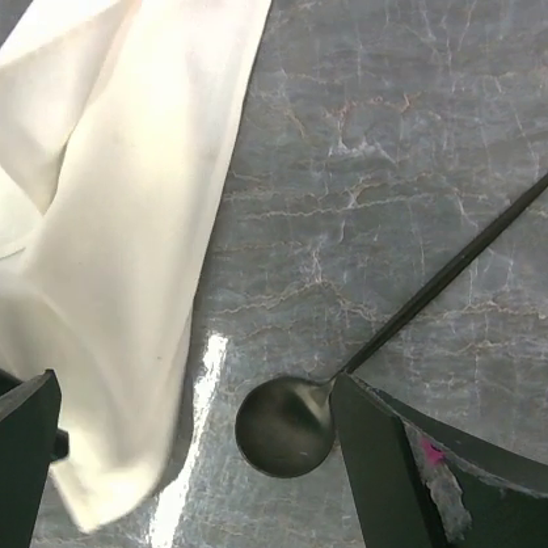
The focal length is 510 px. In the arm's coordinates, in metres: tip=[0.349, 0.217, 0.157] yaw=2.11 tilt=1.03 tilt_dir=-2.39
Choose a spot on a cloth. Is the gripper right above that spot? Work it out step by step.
Cloth: pixel (45, 239)
Spot straight below the gripper: (278, 385)
Offset right in the image ≈ -0.141 m
Offset up in the image ≈ 0.091 m
Image right, in the arm's axes = (cos(yaw), sin(yaw)) = (cos(2.11), sin(2.11)) = (-0.513, 0.858)
Image up, in the arm's axes = (-sin(yaw), cos(yaw)) = (-0.858, -0.513)
Move = offset right × image right + offset up × image up = -0.141 × (-0.513, 0.858) + 0.091 × (-0.858, -0.513) = (-0.006, -0.168) m
New position = tip + move = (0.349, 0.217) + (-0.006, -0.168) = (0.343, 0.049) m
Distance to move = √((-0.006)² + (-0.168)²) = 0.168 m
Lined up (within 0.02 m)? 0.168 ≥ 0.02, so no
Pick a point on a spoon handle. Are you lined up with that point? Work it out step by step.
Spoon handle: pixel (483, 241)
Spot straight below the gripper: (278, 385)
Offset right in the image ≈ 0.102 m
Offset up in the image ≈ 0.069 m
Image right, in the arm's axes = (cos(yaw), sin(yaw)) = (cos(2.11), sin(2.11)) = (-0.513, 0.858)
Image up, in the arm's axes = (-sin(yaw), cos(yaw)) = (-0.858, -0.513)
Move = offset right × image right + offset up × image up = 0.102 × (-0.513, 0.858) + 0.069 × (-0.858, -0.513) = (-0.112, 0.052) m
New position = tip + move = (0.349, 0.217) + (-0.112, 0.052) = (0.237, 0.269) m
Distance to move = √((-0.112)² + 0.052²) = 0.123 m
Lined up (within 0.02 m)? 0.123 ≥ 0.02, so no
